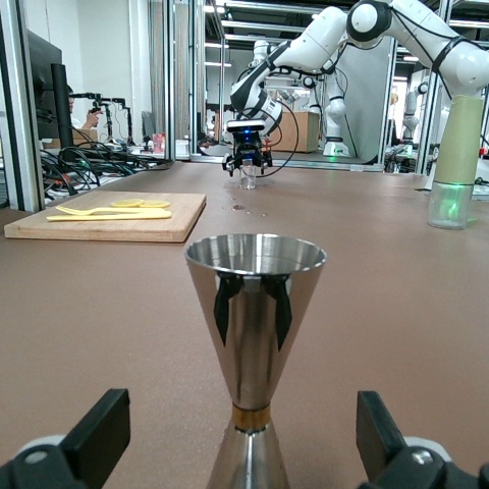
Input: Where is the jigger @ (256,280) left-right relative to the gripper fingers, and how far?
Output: About 7 millimeters to the right, I think.
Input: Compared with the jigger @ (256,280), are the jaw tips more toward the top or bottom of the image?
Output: The jaw tips are closer to the bottom edge than the jigger @ (256,280).
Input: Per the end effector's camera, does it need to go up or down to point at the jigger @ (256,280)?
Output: Up.
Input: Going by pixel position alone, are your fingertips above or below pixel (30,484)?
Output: In the camera image, the fingertips are above pixel (30,484).
